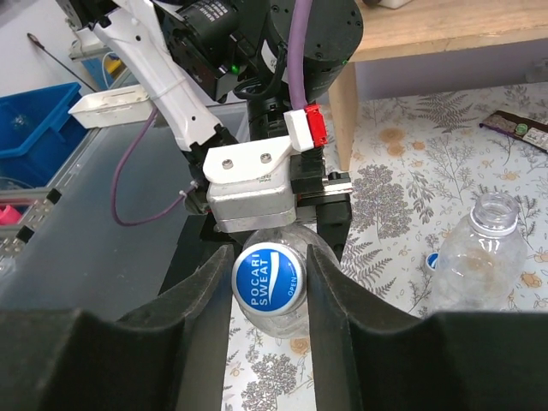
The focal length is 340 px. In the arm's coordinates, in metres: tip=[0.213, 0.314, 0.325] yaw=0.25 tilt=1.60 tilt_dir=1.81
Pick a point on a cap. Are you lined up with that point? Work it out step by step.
Cap: at (269, 288)
Spot straight below the gripper: (341, 405)
Offset right in the image ≈ 0.001 m
Offset up in the image ≈ -0.021 m (as if seen from straight overhead; perspective puts the point's pixel above the landing spot)
Image right, in the arm's axes = (cos(yaw), sin(yaw)) = (cos(0.25), sin(0.25)) = (0.969, 0.247)
Image up, in the arm's axes = (-sin(yaw), cos(yaw)) = (-0.247, 0.969)
Move = offset right × image right + offset up × image up = 0.001 × (0.969, 0.247) + (-0.021) × (-0.247, 0.969) = (0.006, -0.020) m
New position = tip + move = (0.213, 0.314) + (0.006, -0.020) = (0.219, 0.294) m
Length of the move = √(0.006² + (-0.020)²) = 0.021 m
Lined up (within 0.02 m)? 0.021 ≥ 0.02, so no
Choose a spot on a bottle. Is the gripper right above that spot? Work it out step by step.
Bottle: at (482, 257)
Spot straight below the gripper: (341, 405)
Offset right in the image ≈ 0.136 m
Offset up in the image ≈ 0.062 m
Image right, in the arm's axes = (cos(yaw), sin(yaw)) = (cos(0.25), sin(0.25)) = (0.969, 0.247)
Image up, in the arm's axes = (-sin(yaw), cos(yaw)) = (-0.247, 0.969)
Move = offset right × image right + offset up × image up = 0.136 × (0.969, 0.247) + 0.062 × (-0.247, 0.969) = (0.116, 0.094) m
New position = tip + move = (0.213, 0.314) + (0.116, 0.094) = (0.329, 0.408) m
Length of the move = √(0.116² + 0.094²) = 0.149 m
Lined up (within 0.02 m)? 0.149 ≥ 0.02, so no
